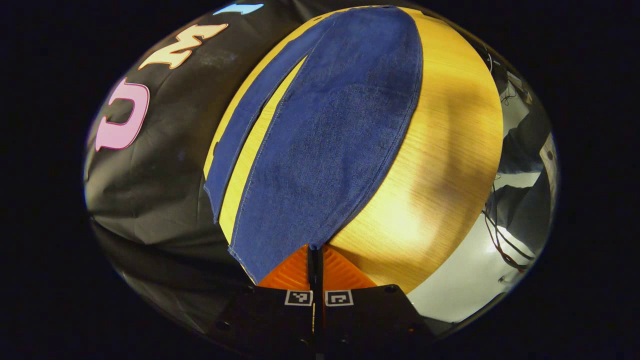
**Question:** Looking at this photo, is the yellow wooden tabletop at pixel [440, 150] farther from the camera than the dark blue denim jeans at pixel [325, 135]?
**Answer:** no

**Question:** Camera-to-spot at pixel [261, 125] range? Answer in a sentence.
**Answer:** As far as I can tell, the spot at pixel [261, 125] is 265 mm from the camera.

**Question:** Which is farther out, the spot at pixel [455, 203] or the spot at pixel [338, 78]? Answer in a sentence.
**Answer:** From the camera's viewpoint, the farther of the spot at pixel [455, 203] and the spot at pixel [338, 78] is the spot at pixel [338, 78].

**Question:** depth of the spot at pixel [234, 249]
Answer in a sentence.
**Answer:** In camera coordinates, the spot at pixel [234, 249] has a depth of 257 mm.

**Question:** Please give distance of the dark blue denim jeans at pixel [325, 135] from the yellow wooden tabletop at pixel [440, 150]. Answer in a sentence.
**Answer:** From the dark blue denim jeans at pixel [325, 135] to the yellow wooden tabletop at pixel [440, 150] it is 113 mm.

